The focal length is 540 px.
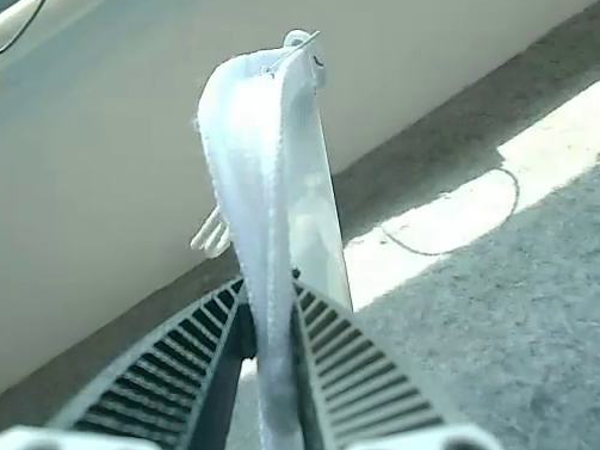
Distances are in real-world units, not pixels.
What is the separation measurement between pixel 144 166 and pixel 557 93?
0.350m

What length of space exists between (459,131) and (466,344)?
0.222 metres

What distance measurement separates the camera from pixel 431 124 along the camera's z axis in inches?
19.86

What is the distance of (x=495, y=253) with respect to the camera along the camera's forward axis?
35.0 centimetres

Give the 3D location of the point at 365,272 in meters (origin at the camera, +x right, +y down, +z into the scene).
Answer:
(0.048, 0.035, 0.398)

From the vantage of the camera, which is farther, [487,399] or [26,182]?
[26,182]

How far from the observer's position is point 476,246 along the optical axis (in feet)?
1.189

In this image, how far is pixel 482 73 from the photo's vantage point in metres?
0.518

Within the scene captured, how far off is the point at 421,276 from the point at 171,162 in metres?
0.242

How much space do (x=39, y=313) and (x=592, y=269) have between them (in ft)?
1.508

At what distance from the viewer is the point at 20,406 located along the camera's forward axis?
0.502m

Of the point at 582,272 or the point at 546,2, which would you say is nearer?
the point at 582,272

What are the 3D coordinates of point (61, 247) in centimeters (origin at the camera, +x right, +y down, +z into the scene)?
(-21.7, 2.1, 48.5)

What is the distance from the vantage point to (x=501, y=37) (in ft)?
1.663

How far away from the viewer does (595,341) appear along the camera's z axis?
0.276m

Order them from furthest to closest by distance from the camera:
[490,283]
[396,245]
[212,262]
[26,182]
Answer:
1. [212,262]
2. [26,182]
3. [396,245]
4. [490,283]

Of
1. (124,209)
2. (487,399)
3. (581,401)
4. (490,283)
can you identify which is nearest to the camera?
(581,401)

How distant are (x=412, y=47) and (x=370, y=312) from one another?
25.5 cm

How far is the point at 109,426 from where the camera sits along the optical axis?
8.2 cm

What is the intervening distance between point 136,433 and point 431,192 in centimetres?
37.5

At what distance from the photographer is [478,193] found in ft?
1.312

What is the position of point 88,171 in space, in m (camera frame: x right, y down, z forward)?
(-0.183, -0.046, 0.459)

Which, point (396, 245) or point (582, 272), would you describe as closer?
point (582, 272)
